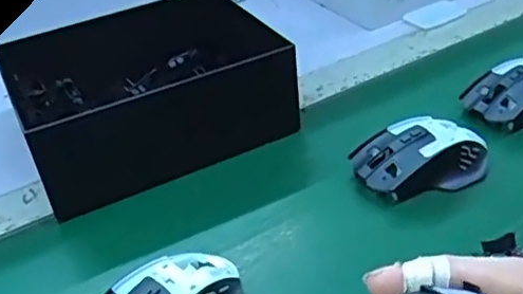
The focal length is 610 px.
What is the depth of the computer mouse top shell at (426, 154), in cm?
49.6
